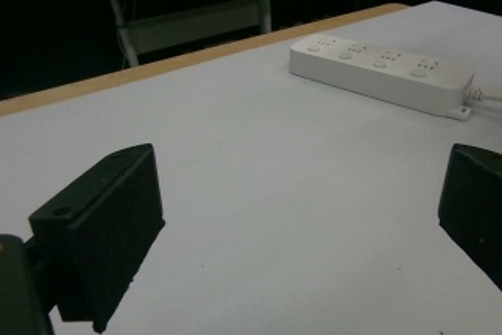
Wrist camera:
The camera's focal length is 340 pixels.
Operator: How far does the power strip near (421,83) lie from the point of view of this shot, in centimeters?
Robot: 33.6
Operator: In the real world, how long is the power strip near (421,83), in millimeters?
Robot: 201
